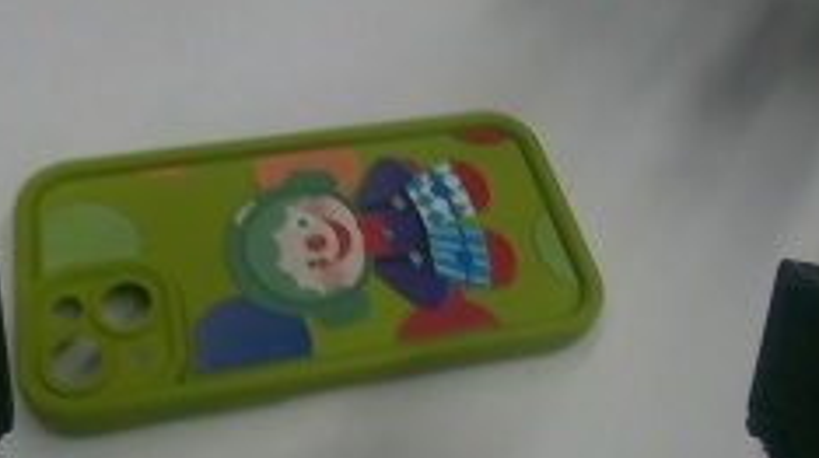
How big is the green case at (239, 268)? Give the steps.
Physical size ≈ 14.7 cm
Endpoints: (20, 310), (563, 208)
Size in pixels = √((563 - 20)² + (310 - 208)²) = 552 px
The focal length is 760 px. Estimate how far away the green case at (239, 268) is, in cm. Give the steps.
Distance = focal length · physical size / size in pixels = 760 · 14.7 / 552 = 20.2 cm
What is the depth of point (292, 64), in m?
0.252
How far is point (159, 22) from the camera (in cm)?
25.9
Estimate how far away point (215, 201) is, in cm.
20.8
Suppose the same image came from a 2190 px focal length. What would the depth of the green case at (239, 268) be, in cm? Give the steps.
Distance = focal length · physical size / size in pixels = 2190 · 14.7 / 552 = 58.3 cm
